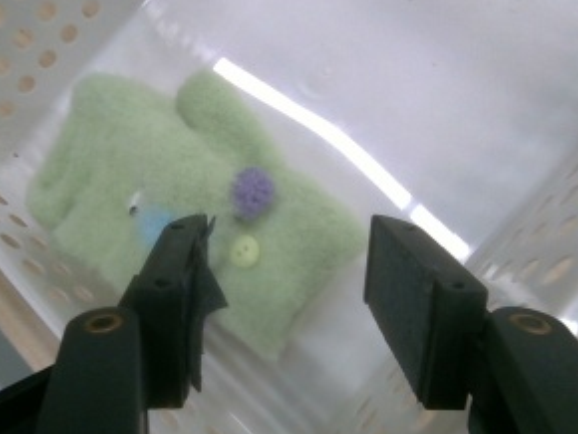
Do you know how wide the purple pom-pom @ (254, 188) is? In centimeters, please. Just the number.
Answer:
1.6
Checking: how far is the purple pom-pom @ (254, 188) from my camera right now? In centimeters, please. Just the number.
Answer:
16.4
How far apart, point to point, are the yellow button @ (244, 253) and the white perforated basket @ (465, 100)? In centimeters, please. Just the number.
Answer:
11.4
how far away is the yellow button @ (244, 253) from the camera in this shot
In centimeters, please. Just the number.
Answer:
16.2
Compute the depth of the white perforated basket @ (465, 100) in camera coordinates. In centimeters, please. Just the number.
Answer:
18.1
